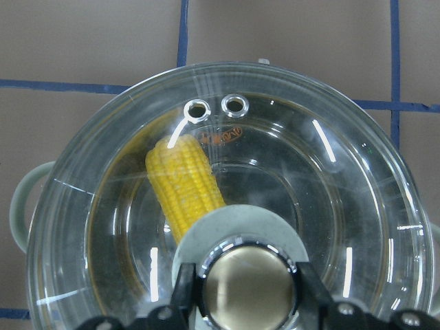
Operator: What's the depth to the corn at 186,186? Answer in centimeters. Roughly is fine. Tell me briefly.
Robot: Close to 24 cm.
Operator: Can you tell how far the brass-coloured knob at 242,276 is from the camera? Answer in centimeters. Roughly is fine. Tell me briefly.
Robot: It's about 13 cm away.
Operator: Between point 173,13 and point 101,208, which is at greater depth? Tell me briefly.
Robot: Probably point 173,13.
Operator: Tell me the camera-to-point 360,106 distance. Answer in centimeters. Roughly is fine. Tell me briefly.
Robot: Somewhere near 35 cm.
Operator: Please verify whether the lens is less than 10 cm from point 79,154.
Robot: no
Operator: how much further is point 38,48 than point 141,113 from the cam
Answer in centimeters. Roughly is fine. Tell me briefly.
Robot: 14 cm farther.
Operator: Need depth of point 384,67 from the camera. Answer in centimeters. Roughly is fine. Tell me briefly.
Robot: It's roughly 36 cm from the lens.
